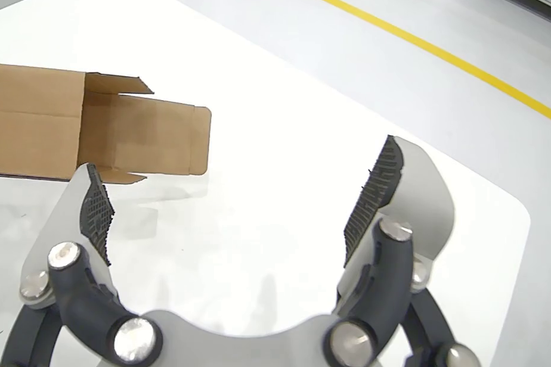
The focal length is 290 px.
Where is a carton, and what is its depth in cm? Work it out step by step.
Location: (11, 120)
Edges: (54, 179), (63, 69)
Apparent size = √((63 - 54)² + (179 - 69)²) = 110 px
Actual size ≈ 8.4 cm
Depth = focal length × actual size / apparent size = 290 × 8.4 / 110 = 22.1 cm
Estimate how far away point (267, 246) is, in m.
0.343
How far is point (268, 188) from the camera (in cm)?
38.6
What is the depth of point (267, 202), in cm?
37.4
